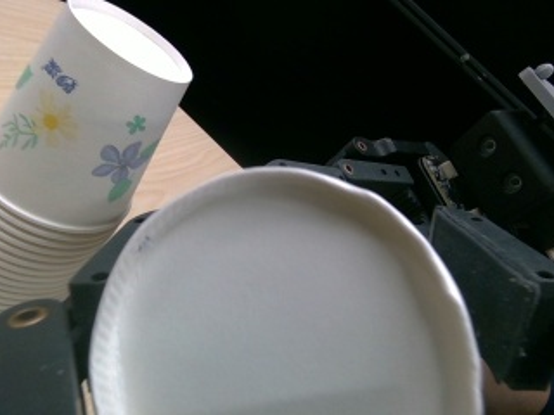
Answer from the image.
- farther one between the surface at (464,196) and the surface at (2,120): The surface at (464,196).
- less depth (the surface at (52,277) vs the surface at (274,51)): The surface at (52,277).
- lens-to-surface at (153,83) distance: 0.140 metres.
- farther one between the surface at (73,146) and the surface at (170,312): The surface at (73,146).
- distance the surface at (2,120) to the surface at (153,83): 0.066 metres.
